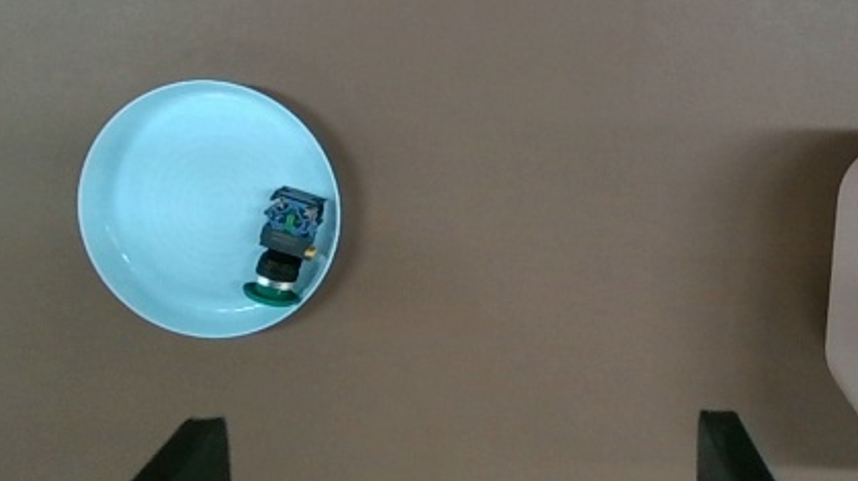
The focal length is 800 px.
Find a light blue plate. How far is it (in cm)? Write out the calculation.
Position in the image: (187, 164)
Edge pixels: (78, 208), (338, 208)
Span in the image = 338 − 78 = 260 px
True span ≈ 18.4 cm
Depth = focal length × true span / span in the image = 800 × 18.4 / 260 = 56.6 cm
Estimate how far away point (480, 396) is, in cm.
59.2
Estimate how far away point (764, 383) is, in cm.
59.1
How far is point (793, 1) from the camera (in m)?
0.560
